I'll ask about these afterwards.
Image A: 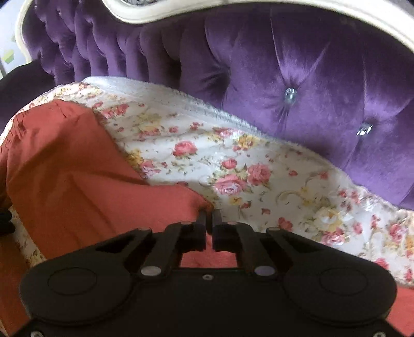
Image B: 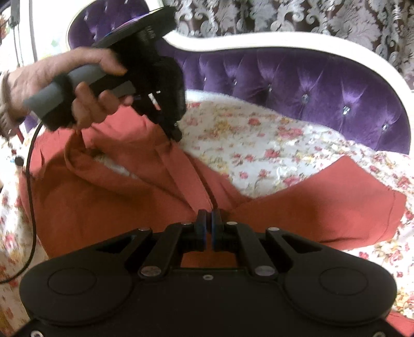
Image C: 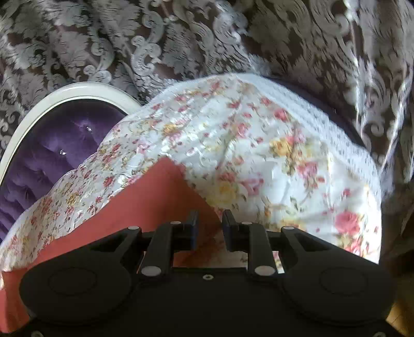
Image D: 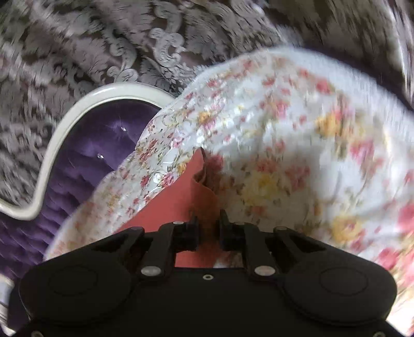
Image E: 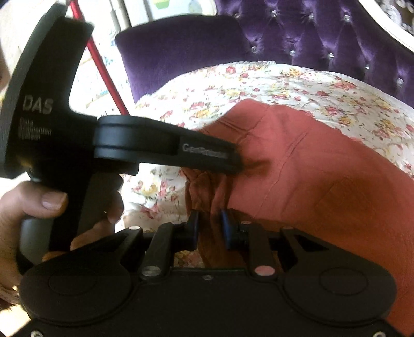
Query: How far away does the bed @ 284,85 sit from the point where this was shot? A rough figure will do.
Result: 0.34 m
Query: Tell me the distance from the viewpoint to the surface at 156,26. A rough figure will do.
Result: 0.41 m
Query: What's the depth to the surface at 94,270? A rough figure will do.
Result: 0.05 m
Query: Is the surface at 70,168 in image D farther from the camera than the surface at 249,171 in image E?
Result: yes
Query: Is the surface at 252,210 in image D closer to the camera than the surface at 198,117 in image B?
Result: yes
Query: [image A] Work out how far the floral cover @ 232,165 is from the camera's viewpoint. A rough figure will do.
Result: 0.21 m
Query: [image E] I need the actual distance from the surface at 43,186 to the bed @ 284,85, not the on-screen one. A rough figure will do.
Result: 0.40 m
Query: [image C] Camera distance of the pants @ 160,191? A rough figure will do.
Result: 0.24 m
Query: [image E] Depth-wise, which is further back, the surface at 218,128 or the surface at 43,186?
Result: the surface at 218,128
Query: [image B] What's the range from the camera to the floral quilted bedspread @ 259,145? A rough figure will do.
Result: 0.33 m
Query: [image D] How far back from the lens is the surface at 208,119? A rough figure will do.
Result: 0.30 m
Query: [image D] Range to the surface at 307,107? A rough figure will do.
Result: 0.19 m
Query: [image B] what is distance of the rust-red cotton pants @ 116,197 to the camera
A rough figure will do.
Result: 0.25 m
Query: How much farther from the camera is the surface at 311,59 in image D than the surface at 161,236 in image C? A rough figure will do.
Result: 0.16 m
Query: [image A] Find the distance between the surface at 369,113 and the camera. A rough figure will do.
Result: 0.14 m
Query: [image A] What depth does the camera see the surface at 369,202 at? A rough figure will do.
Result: 0.17 m
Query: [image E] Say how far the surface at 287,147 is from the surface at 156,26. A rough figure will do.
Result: 0.50 m
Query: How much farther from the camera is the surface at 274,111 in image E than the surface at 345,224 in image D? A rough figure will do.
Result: 0.11 m
